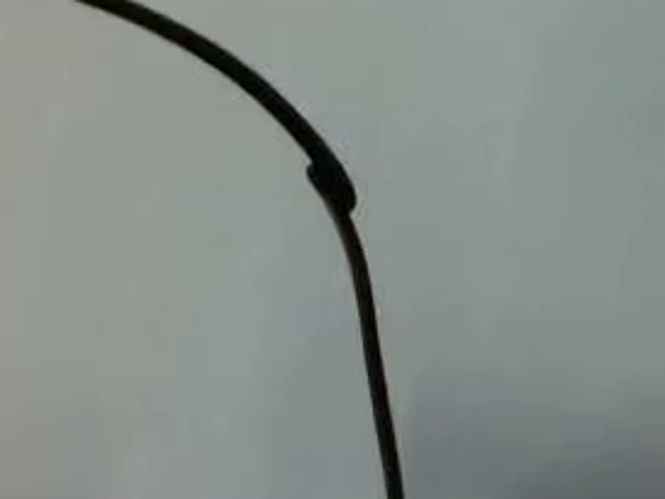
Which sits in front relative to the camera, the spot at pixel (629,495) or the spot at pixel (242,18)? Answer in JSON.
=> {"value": "spot at pixel (629,495)"}
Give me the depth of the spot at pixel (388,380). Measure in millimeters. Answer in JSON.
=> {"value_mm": 169}
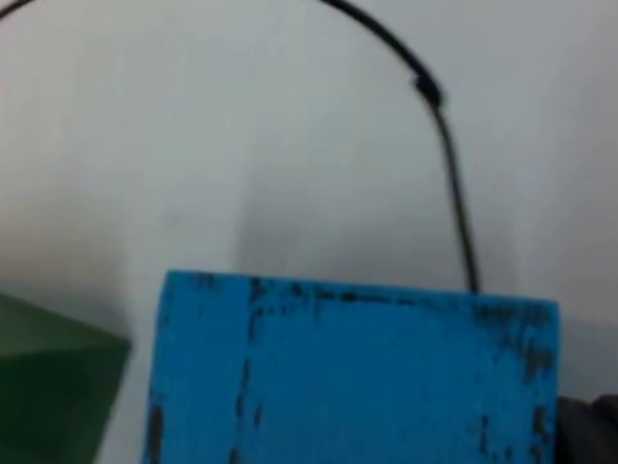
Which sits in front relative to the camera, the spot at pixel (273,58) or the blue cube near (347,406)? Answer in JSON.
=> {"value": "blue cube near (347,406)"}
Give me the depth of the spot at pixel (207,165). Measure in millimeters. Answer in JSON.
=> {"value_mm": 159}
